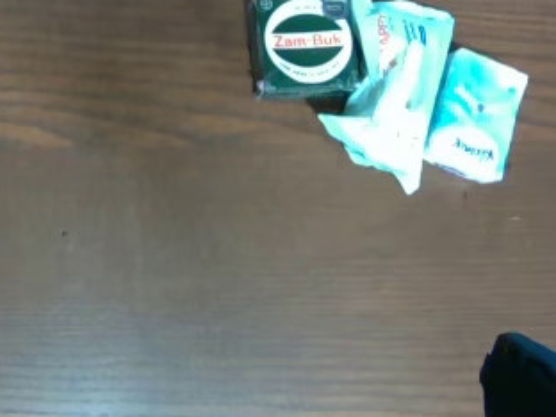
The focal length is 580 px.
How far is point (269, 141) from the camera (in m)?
0.376
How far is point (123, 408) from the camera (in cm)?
34.1
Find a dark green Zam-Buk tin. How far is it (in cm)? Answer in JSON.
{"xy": [307, 56], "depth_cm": 36.1}
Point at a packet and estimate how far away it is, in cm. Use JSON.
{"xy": [485, 84], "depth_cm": 36.5}
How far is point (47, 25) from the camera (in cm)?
37.4
